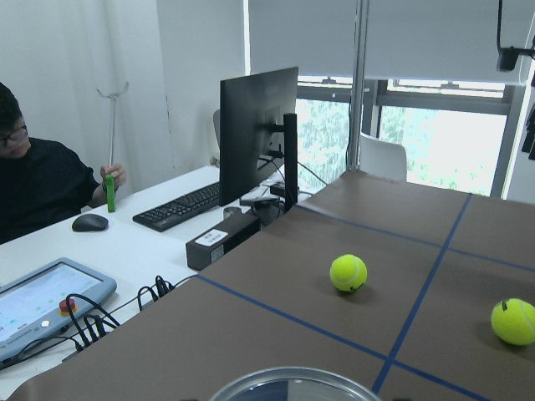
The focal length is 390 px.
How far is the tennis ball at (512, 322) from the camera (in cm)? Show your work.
Physical size ≈ 6.6 cm
Endpoints: (512, 298), (512, 343)
Size in the image = 343 - 298 = 45 px
Depth = focal length × physical size / size in the image = 390 × 6.6 / 45 = 57.2 cm
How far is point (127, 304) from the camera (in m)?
0.832
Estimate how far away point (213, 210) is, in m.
1.265
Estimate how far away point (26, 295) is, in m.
0.830
